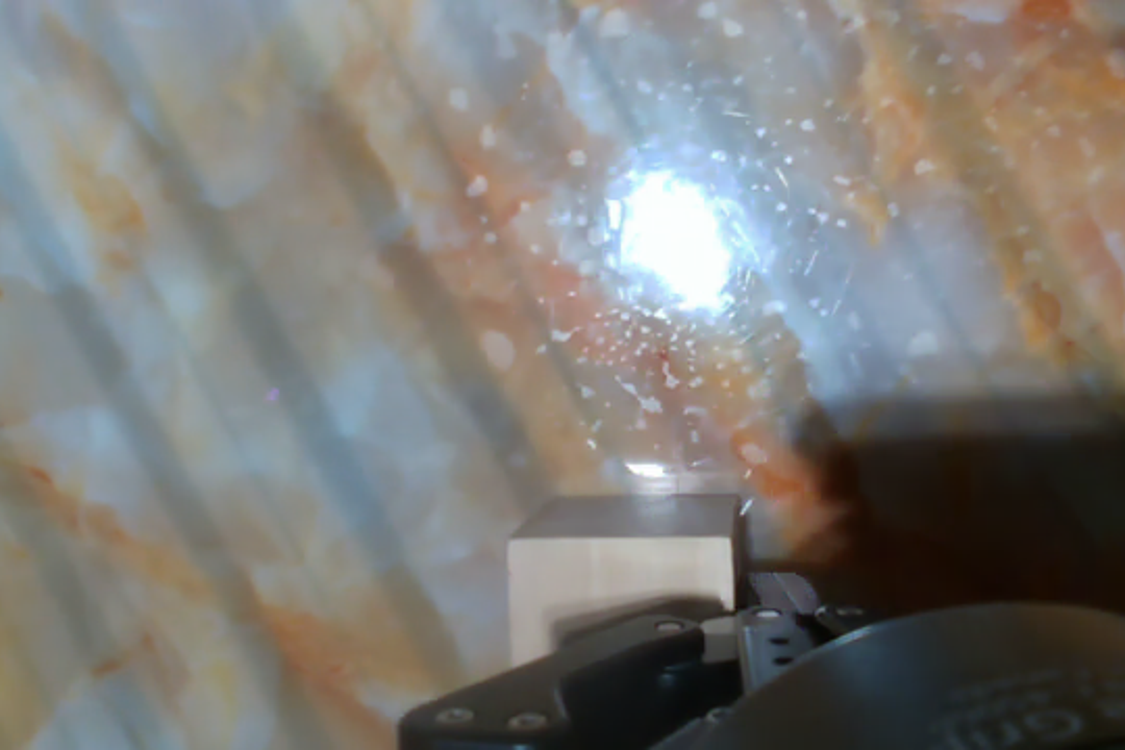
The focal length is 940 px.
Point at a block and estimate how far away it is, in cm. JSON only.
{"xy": [619, 553], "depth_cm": 18.9}
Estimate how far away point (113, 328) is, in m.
0.26
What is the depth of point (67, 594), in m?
0.27
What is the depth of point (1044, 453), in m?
0.23
